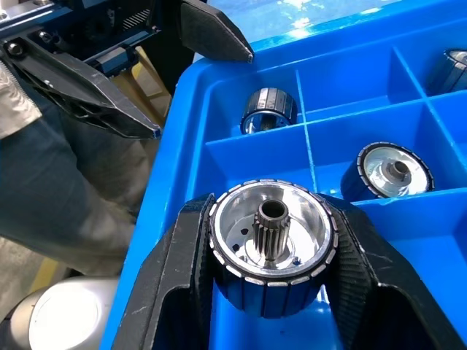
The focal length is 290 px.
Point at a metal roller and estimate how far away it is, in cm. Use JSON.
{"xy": [270, 249], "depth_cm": 7.3}
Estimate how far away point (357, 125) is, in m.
0.140
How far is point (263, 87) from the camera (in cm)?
17.5
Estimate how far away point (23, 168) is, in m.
0.413
